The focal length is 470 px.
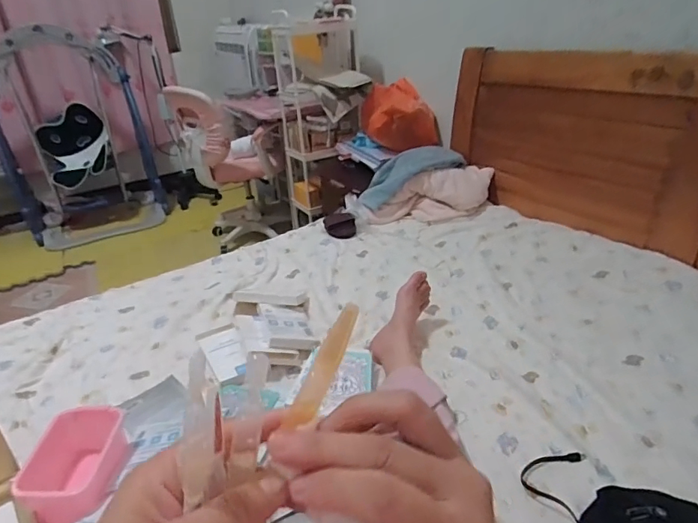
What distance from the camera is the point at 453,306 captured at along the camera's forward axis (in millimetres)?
1094

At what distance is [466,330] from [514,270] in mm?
320

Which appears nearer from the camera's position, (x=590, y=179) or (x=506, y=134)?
(x=590, y=179)

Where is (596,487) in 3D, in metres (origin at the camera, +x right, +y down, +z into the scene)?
(0.346, 0.318, 0.673)

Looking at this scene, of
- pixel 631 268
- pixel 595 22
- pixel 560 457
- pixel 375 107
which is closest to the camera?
pixel 560 457

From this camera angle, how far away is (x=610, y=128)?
4.231 ft

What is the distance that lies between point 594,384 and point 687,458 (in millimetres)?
175

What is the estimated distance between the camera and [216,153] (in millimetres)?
2249

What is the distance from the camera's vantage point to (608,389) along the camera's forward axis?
83.6 centimetres

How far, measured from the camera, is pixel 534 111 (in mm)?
1480

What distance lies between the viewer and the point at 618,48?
1269 millimetres

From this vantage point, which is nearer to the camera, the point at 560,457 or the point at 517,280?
the point at 560,457

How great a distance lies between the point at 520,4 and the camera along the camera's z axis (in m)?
1.460

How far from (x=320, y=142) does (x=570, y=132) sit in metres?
1.030

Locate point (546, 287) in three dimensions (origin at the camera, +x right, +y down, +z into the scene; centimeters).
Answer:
(47.7, 6.3, 116.2)

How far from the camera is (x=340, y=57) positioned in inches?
88.56

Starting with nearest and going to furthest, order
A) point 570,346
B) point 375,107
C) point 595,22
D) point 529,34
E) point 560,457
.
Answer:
point 560,457, point 570,346, point 595,22, point 529,34, point 375,107

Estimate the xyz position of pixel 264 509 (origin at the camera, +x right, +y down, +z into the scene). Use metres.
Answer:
(-0.035, 0.101, 0.187)

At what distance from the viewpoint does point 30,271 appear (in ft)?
7.822

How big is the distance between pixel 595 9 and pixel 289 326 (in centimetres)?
116.8

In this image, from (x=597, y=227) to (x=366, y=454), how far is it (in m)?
1.421

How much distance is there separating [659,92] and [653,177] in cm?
20.2
